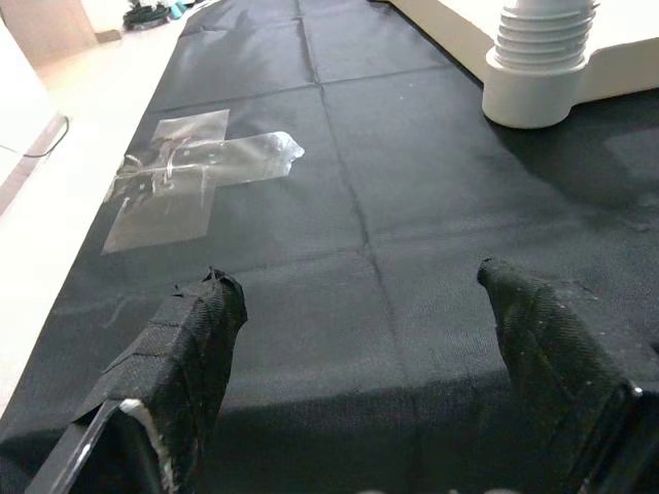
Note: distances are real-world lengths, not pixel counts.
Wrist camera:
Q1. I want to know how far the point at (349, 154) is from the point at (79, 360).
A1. about 18.6 centimetres

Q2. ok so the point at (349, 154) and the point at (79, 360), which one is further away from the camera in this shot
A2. the point at (349, 154)

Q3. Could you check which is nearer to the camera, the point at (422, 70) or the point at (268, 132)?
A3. the point at (268, 132)

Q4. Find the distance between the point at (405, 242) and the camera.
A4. about 20.8 centimetres

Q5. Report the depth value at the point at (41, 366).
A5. about 17.7 centimetres

